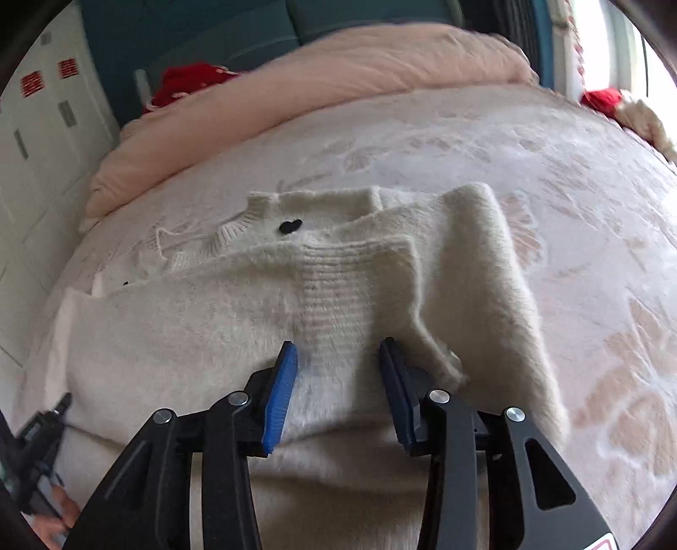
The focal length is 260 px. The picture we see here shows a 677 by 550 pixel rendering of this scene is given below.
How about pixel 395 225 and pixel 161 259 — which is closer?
pixel 395 225

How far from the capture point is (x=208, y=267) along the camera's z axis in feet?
0.556

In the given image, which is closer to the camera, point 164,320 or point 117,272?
point 164,320

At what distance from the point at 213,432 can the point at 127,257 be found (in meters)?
0.383

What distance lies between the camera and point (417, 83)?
1.801ft

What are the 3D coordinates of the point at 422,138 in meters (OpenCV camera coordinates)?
(0.110, -0.197, 0.302)

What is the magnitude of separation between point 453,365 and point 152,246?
0.370m

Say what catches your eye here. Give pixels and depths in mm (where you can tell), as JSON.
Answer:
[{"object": "bed", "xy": [571, 178]}, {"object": "rolled pink duvet", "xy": [339, 81], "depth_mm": 504}]

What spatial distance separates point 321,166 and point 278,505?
1.048ft

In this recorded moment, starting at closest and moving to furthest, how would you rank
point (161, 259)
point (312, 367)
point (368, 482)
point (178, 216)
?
point (368, 482) < point (312, 367) < point (161, 259) < point (178, 216)

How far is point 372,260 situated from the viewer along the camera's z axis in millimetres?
136

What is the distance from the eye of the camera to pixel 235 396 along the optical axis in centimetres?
7.7

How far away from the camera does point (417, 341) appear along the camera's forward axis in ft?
0.368

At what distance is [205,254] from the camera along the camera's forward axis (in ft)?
0.753

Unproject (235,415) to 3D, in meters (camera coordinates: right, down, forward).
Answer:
(-0.032, 0.040, 0.068)

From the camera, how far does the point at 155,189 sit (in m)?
0.503

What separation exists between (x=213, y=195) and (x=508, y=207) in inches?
14.24

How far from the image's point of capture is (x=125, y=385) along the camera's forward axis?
135mm
